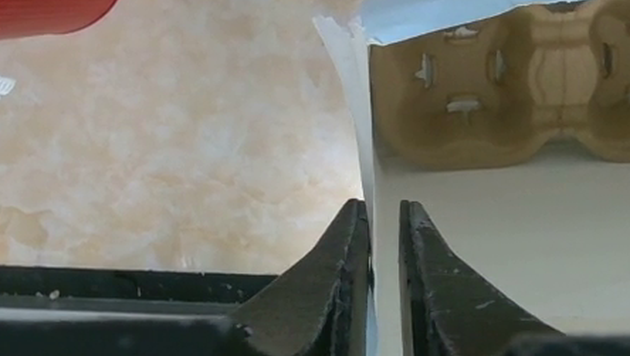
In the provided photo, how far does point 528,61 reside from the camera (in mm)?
338

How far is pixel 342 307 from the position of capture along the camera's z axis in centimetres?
9.3

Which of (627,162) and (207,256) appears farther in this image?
(207,256)

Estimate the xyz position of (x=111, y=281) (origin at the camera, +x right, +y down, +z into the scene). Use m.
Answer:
(-0.143, 0.073, 0.460)

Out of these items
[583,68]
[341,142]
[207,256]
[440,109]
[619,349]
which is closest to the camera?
[619,349]

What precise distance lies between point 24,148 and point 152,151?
0.087 metres

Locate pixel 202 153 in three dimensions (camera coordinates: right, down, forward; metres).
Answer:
(-0.074, -0.017, 0.420)

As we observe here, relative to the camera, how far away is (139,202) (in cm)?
43.6

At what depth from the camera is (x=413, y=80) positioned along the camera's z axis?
1.177ft

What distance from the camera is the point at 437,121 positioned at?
36.2 centimetres

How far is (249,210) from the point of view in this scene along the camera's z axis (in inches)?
16.87

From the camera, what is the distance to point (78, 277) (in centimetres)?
46.4

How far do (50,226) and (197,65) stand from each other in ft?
0.514

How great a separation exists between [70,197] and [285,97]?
16.6 centimetres

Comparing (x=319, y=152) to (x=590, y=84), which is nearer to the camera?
(x=590, y=84)

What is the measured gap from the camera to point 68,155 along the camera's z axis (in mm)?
431

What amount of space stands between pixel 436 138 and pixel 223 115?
0.470ft

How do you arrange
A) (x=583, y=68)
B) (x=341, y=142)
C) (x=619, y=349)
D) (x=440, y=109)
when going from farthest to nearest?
(x=341, y=142) → (x=440, y=109) → (x=583, y=68) → (x=619, y=349)

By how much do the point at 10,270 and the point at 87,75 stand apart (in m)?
0.160

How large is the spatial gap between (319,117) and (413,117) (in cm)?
7.0

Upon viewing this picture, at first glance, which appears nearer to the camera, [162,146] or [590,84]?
[590,84]

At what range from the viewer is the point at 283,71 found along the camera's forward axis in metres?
0.398

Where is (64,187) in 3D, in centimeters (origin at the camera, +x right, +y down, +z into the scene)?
(-16.9, 0.6, 43.8)
